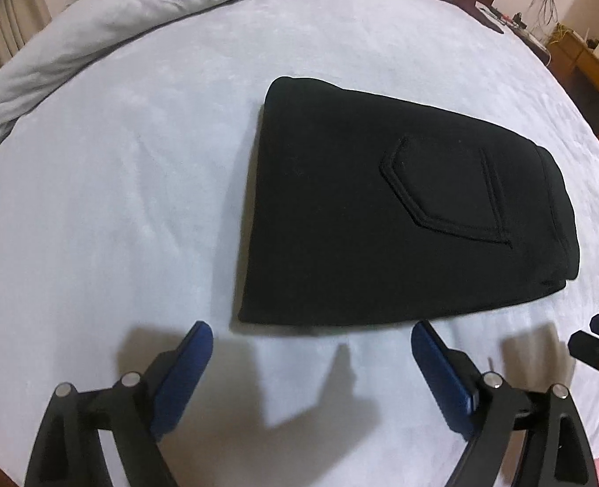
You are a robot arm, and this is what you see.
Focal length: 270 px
For this image, is pixel (259, 270) less than 0.1 m away from the camera?
No
Give a pixel on a bed, and its distance along the optical axis in m.
(90, 193), 0.186 m
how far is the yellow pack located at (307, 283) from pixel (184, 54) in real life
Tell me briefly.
I don't see a yellow pack.
How much farther away does the folded pants located at (399, 229) sit than pixel (267, 474)? Tell me briefly.
Something like 0.063 m.
